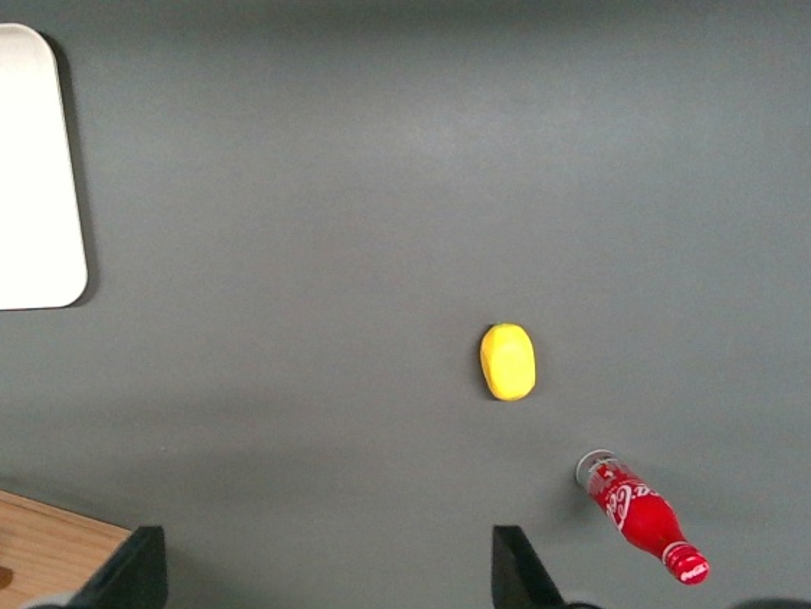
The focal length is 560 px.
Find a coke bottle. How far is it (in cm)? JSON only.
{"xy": [639, 514], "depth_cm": 49.0}
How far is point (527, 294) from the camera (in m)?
0.576
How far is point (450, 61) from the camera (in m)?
0.529
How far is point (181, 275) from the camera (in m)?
0.569
